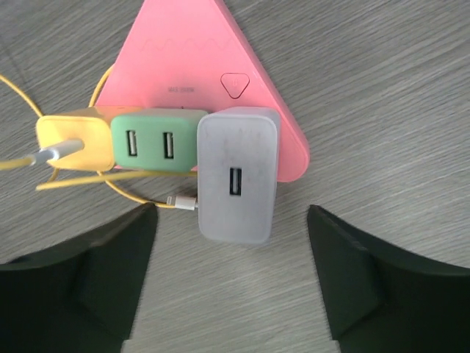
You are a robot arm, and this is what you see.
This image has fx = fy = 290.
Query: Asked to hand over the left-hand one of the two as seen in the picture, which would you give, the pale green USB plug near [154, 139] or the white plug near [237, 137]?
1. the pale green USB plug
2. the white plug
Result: 1
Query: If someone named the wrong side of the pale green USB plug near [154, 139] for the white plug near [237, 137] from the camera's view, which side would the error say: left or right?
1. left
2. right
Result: 1
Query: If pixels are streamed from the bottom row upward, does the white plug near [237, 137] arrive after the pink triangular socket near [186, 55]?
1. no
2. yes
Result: 1
